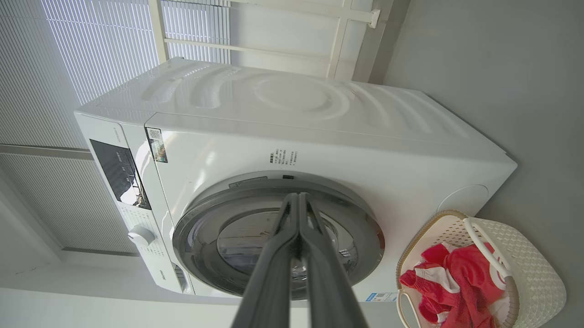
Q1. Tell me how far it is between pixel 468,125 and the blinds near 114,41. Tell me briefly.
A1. Pixel 468,125 and the blinds near 114,41 are 148.9cm apart.

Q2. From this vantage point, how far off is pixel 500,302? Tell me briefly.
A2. The estimated depth of pixel 500,302 from the camera is 37.7cm.

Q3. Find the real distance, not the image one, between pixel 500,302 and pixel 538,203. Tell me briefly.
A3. The actual distance between pixel 500,302 and pixel 538,203 is close to 18.7cm.

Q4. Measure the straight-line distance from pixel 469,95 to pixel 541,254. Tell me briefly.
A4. The distance of pixel 469,95 from pixel 541,254 is about 38.7cm.

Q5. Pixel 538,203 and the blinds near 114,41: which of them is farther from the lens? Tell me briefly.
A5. Depth comparison of pixel 538,203 and the blinds near 114,41: the farther is the blinds near 114,41.

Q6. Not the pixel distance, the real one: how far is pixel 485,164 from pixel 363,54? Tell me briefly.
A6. As the crow flies, pixel 485,164 to pixel 363,54 is 88.8cm.

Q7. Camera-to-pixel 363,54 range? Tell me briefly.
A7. Looking through the camera, pixel 363,54 is about 110.7cm away.

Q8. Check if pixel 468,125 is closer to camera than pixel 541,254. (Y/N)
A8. N

